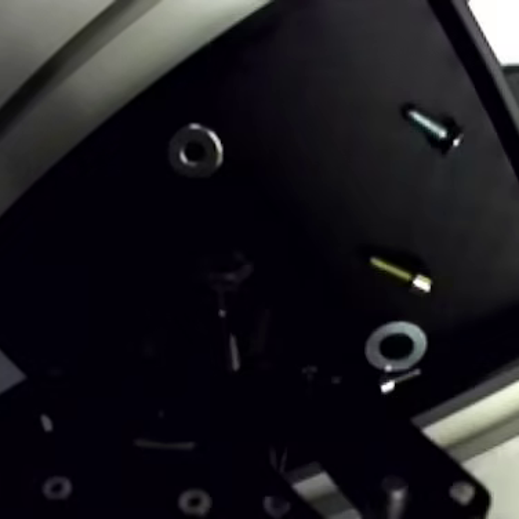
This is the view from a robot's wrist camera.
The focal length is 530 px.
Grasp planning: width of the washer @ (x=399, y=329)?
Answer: 23 millimetres
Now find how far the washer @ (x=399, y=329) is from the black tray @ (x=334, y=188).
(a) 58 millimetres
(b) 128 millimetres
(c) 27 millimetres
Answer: a
